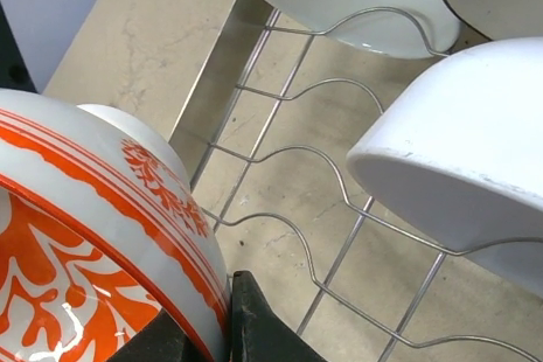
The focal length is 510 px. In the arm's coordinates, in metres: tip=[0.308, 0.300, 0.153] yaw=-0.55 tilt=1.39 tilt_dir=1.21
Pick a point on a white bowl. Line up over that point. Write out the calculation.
White bowl: at (541, 140)
Going straight down, the gripper lands at: (428, 343)
Error right in the picture ≈ 0.087 m
Error up in the picture ≈ 0.011 m
Picture right, in the arm's axes = (cos(yaw), sin(yaw)) = (cos(-0.55), sin(-0.55)) = (0.853, -0.523)
Picture up, in the arm's axes = (-sin(yaw), cos(yaw)) = (0.523, 0.853)
Move = error right · picture right + error up · picture up = 0.087 · (0.853, -0.523) + 0.011 · (0.523, 0.853) = (0.080, -0.036) m
Goal = tip + move = (0.308, 0.300) + (0.080, -0.036) = (0.388, 0.264) m
Length of the move = √(0.080² + (-0.036)²) = 0.088 m
Already lined up (within 0.02 m)? 0.088 ≥ 0.02, so no
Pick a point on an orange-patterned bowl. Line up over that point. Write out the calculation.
Orange-patterned bowl: at (4, 213)
Going straight down, the gripper lands at: (428, 343)
Error right in the picture ≈ -0.050 m
Error up in the picture ≈ 0.022 m
Picture right, in the arm's axes = (cos(yaw), sin(yaw)) = (cos(-0.55), sin(-0.55)) = (0.853, -0.523)
Picture up, in the arm's axes = (-sin(yaw), cos(yaw)) = (0.523, 0.853)
Move = error right · picture right + error up · picture up = -0.050 · (0.853, -0.523) + 0.022 · (0.523, 0.853) = (-0.031, 0.045) m
Goal = tip + move = (0.308, 0.300) + (-0.031, 0.045) = (0.277, 0.345) m
Length of the move = √((-0.031)² + 0.045²) = 0.055 m
Already lined up (within 0.02 m)? 0.055 ≥ 0.02, so no
